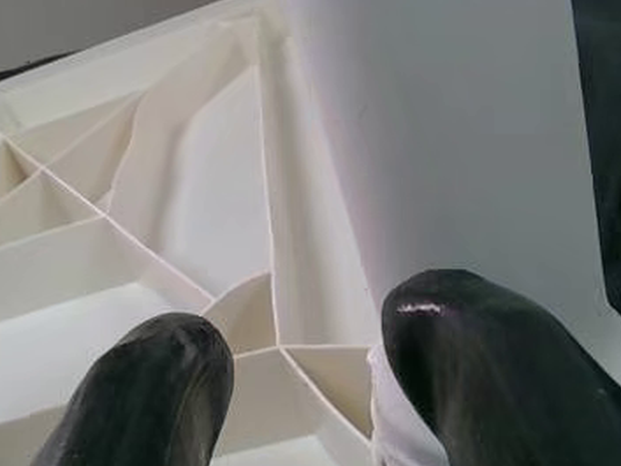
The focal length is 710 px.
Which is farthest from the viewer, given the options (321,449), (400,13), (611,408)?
(321,449)

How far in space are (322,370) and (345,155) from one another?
54mm

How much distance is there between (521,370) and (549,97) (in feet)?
0.16

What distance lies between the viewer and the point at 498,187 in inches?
4.18

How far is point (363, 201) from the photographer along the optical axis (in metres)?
0.11

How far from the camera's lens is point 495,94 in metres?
0.10

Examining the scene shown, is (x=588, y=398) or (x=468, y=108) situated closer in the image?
(x=588, y=398)

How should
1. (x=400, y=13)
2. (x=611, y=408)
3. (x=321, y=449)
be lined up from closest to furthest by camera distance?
(x=611, y=408) < (x=400, y=13) < (x=321, y=449)

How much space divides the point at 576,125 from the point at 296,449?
0.08 metres

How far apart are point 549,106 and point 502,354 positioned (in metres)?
0.05

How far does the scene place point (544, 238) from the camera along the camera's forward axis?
0.11m

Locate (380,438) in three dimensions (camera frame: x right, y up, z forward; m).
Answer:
(0.012, -0.037, 0.127)

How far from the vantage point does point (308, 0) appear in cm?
10.2

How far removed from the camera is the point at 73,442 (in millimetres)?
66

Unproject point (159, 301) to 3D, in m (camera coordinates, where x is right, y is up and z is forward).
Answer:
(-0.050, -0.023, 0.232)

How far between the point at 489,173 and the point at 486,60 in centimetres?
1.6

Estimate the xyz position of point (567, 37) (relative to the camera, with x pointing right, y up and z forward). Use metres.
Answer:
(0.037, 0.028, 0.106)

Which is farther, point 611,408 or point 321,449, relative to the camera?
point 321,449

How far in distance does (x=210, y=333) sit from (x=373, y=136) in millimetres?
38

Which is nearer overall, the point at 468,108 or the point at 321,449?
the point at 468,108

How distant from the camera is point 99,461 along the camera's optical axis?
0.208 feet

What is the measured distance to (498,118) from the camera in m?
0.10

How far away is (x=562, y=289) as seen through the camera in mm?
109
